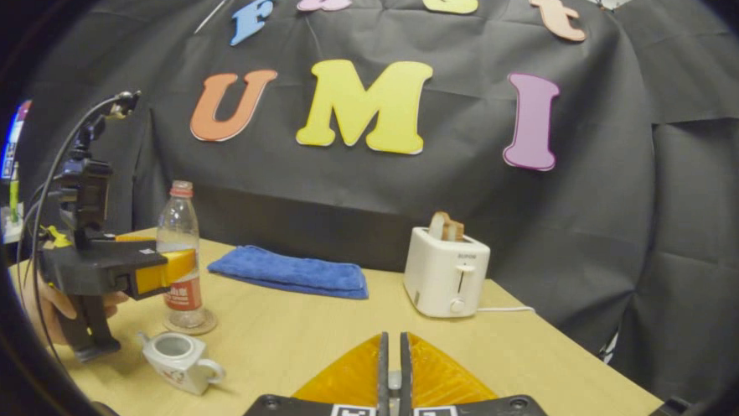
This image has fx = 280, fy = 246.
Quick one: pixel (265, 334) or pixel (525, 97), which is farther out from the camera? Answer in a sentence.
Pixel (525, 97) is deeper.
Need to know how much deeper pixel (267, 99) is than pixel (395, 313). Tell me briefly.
0.267m, approximately.
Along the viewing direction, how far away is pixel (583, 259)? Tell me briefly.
0.545m or so.
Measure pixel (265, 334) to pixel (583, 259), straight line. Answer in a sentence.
I get 0.738m.
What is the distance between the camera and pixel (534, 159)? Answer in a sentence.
The camera is 0.585m from pixel (534, 159).
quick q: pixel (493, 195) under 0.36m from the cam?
no
